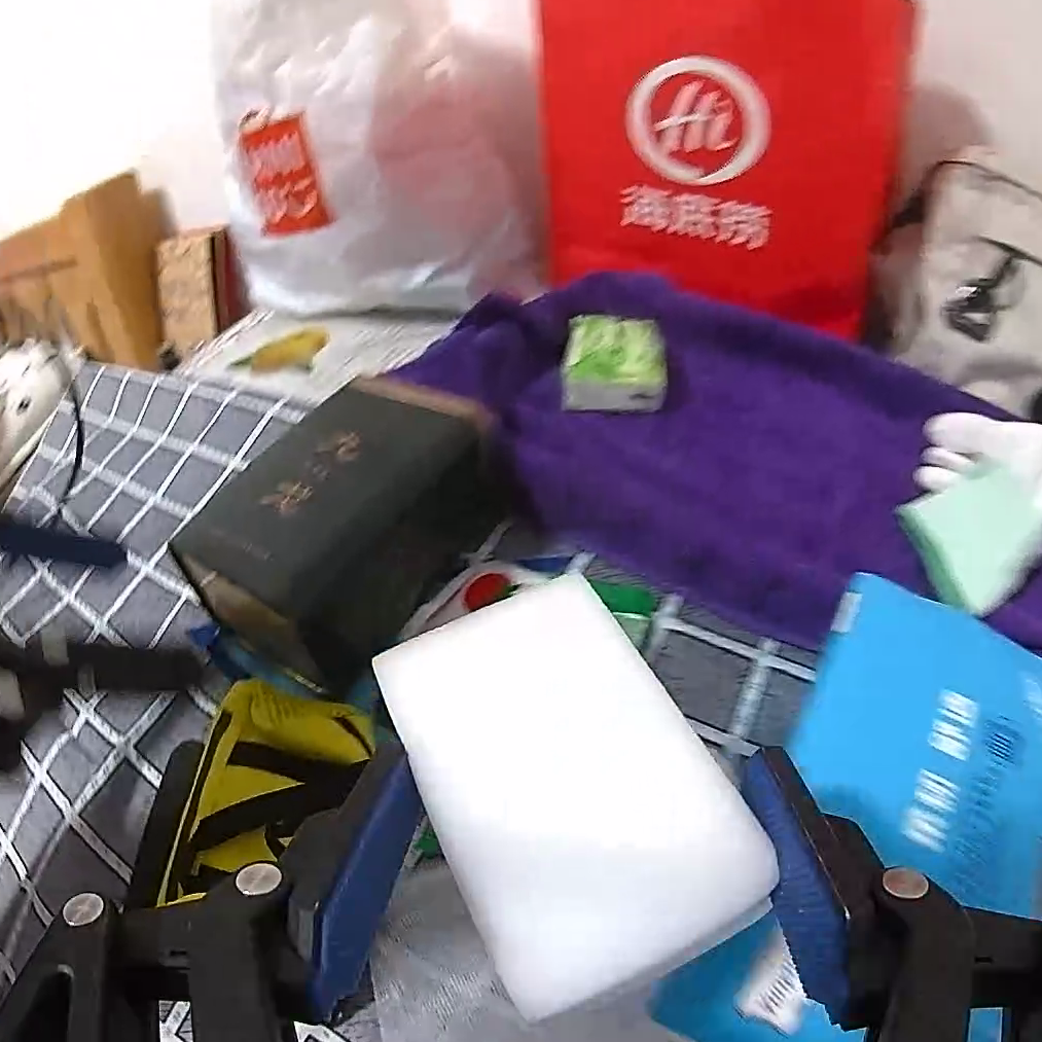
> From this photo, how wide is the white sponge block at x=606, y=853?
approx. 4.9 cm
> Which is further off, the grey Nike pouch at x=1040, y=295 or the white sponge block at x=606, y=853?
the grey Nike pouch
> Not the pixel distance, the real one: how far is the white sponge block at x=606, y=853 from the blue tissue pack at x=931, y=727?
approx. 11.2 cm
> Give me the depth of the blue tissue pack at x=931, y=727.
approx. 15.6 cm
